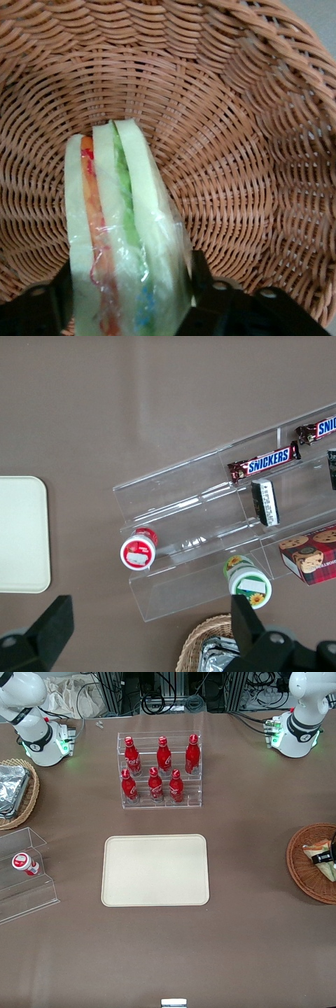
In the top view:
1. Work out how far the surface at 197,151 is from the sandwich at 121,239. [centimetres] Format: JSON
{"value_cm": 8.0}
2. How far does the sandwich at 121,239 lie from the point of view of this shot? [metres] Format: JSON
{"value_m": 0.126}
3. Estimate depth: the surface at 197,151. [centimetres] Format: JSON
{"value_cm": 17.9}
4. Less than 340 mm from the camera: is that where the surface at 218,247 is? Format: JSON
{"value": true}
